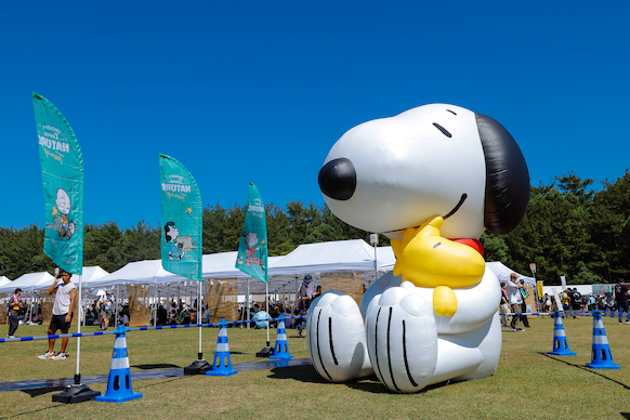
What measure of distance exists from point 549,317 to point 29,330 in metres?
25.2

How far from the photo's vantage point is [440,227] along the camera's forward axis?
21.8 ft

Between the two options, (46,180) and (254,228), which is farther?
(254,228)

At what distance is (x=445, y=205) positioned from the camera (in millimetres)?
6492

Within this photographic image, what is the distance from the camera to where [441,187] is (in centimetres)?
636

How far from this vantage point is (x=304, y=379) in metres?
7.11

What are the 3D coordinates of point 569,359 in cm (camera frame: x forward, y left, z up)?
(899, -464, -273)

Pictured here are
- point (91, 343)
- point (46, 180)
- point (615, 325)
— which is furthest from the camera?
point (615, 325)

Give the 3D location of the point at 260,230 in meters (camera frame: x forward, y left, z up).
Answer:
(11.02, 1.23, -0.45)

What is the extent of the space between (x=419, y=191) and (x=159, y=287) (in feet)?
74.3

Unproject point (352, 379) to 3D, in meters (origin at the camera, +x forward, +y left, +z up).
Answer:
(6.69, -0.51, -2.30)

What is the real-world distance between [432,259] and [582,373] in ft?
10.7

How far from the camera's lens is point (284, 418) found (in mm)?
4789

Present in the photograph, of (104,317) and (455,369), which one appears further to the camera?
(104,317)

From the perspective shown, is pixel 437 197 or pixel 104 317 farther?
pixel 104 317

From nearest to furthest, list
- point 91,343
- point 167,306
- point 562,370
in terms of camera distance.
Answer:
1. point 562,370
2. point 91,343
3. point 167,306

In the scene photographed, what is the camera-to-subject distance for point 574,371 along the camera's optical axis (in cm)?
743

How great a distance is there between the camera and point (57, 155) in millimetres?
6105

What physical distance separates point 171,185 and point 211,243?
48151 mm

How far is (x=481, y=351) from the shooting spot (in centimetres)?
650

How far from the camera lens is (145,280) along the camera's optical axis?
2418 centimetres

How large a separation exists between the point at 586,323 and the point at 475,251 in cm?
1724

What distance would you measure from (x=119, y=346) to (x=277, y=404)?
205 centimetres
